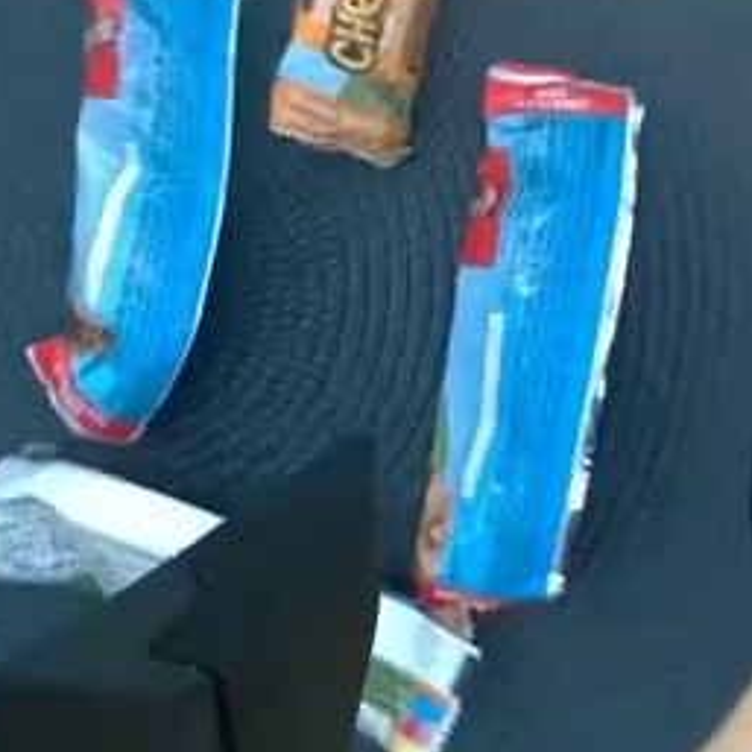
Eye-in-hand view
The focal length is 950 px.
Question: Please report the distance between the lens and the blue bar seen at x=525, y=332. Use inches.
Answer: 8.7 in

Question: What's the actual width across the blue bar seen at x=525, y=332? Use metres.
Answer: 0.038 m

